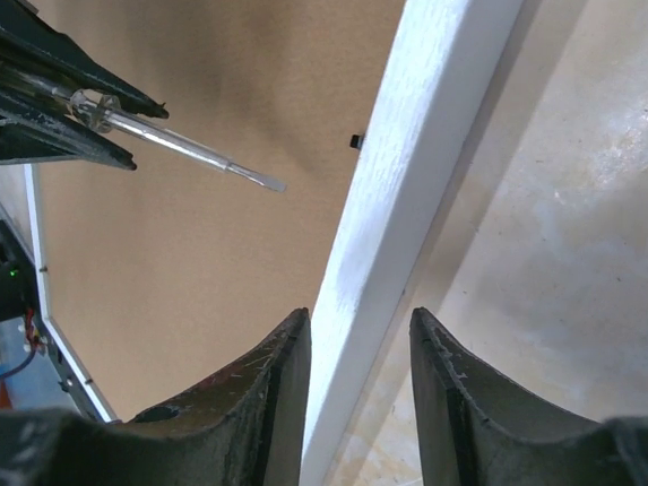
Operator: The spot at (x=602, y=443) and the spot at (x=466, y=205): distance?
A: 25.8 cm B: 12.4 cm
Robot: B
Operator: The spot at (x=316, y=230) and the spot at (x=489, y=261): distance?
A: 6.1 cm B: 12.6 cm
Robot: A
Operator: The spot at (x=122, y=331) and the spot at (x=495, y=74): distance?
A: 31.6 cm B: 59.4 cm
Robot: A
Operator: quick q: the spot at (x=527, y=79) under 22 cm from the cam?
A: Yes B: No
Robot: A
Operator: Is the spot at (x=602, y=443) nearer the camera than the spot at (x=489, y=261), or is it the reverse?
A: the spot at (x=489, y=261) B: the spot at (x=602, y=443)
Robot: B
Operator: Distance of the spot at (x=495, y=74) from camera < 20 cm?
A: No B: Yes
Robot: B
Operator: how much deeper in the frame is the spot at (x=122, y=331) than the spot at (x=466, y=205)
A: 205.1 cm B: 44.9 cm C: 96.0 cm D: 21.0 cm
Robot: D
Operator: What's the camera's distance to the spot at (x=316, y=230)?
A: 38.4 cm B: 184.0 cm C: 84.0 cm D: 17.5 cm
Robot: D
